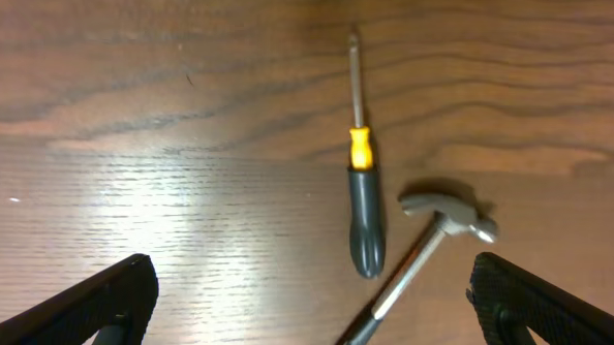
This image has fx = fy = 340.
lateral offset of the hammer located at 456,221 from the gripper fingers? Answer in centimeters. Right by 9.3 cm.
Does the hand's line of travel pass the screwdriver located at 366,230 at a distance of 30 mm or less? Nope.
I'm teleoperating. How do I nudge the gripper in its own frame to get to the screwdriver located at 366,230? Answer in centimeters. Right by 3.6 cm, then down by 5.5 cm, then forward by 9.6 cm.
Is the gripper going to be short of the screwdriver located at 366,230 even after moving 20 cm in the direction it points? Nope.
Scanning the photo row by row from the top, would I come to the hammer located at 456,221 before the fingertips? Yep.
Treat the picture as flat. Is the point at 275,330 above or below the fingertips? Below.
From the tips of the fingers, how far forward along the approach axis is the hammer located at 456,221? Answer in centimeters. 10.3 cm.
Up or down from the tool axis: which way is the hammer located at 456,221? Down.
